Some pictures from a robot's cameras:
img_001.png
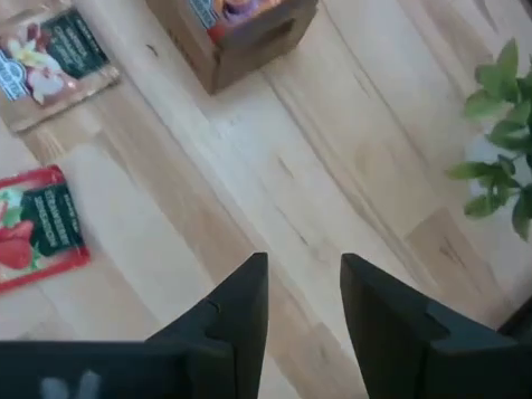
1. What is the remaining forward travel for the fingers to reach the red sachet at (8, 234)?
0.104 meters more.
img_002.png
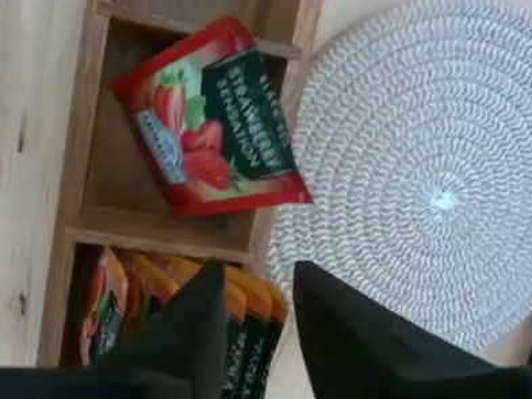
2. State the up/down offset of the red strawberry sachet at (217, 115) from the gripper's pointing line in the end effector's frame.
Around 0.030 meters up, I think.
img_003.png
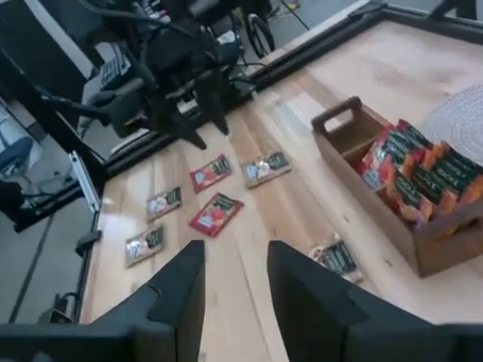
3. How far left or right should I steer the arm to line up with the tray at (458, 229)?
About 0.207 meters to the right.
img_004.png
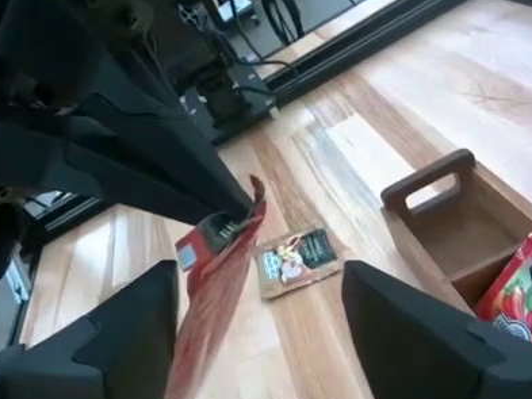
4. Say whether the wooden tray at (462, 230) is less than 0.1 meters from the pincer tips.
Nope.
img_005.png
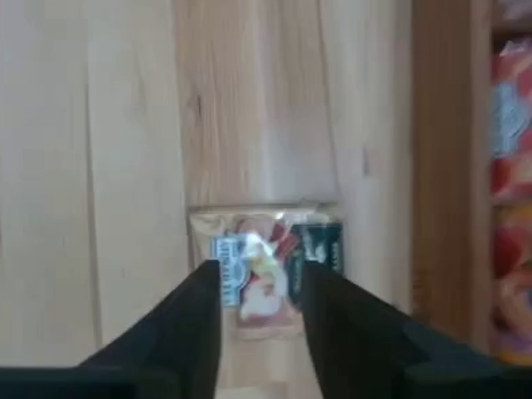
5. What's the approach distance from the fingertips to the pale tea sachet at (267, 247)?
0.096 meters ahead.
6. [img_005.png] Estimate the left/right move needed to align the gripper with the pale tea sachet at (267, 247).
Something like 0.012 meters to the right.
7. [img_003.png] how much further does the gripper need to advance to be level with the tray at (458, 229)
Looks like 0.169 meters.
